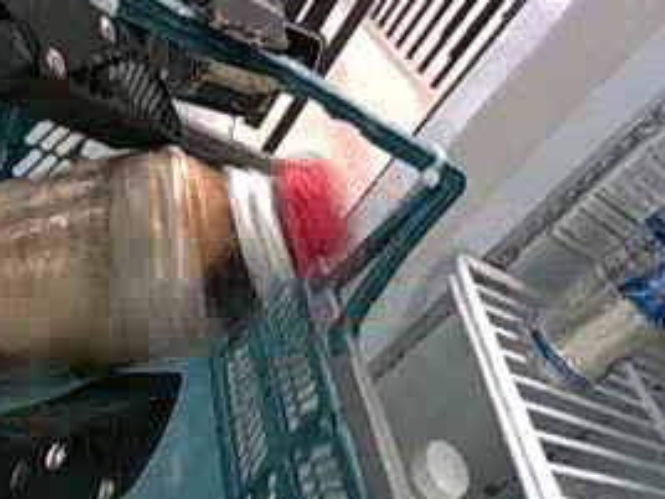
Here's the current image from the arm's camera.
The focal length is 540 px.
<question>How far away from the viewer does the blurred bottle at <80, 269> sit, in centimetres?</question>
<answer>13.3 centimetres</answer>
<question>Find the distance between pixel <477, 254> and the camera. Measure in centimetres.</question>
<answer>36.3 centimetres</answer>
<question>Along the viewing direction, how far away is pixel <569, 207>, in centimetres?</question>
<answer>34.4 centimetres</answer>
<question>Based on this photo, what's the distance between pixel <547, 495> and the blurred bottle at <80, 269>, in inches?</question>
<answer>8.2 inches</answer>
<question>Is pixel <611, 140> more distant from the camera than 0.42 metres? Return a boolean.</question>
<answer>false</answer>
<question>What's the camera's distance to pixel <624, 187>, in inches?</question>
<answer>13.3 inches</answer>
